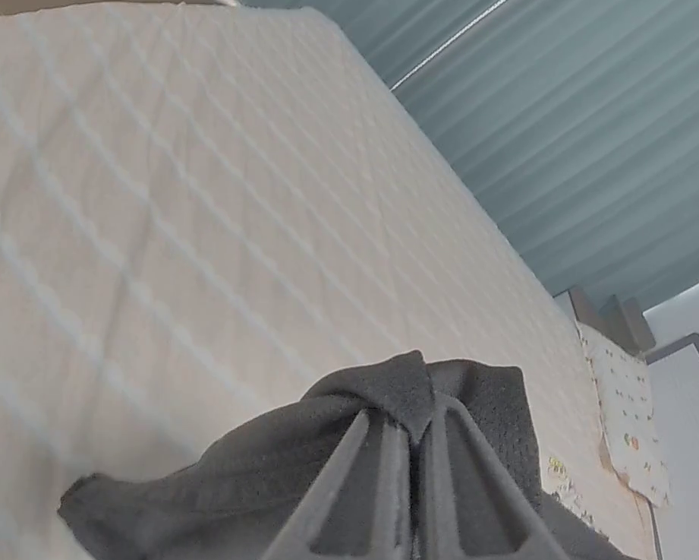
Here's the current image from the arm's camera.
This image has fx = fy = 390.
### From the camera's viewpoint, is the spot at pixel (503,401) closer in than the spot at pixel (673,427)? Return JSON.
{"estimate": true}

### Range to the spot at pixel (674,250), in centimeters? Return JSON.
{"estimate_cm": 151.3}

### Give me the depth of the spot at pixel (378,49). (Unit: centimeters) Return JSON.
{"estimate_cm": 140.9}

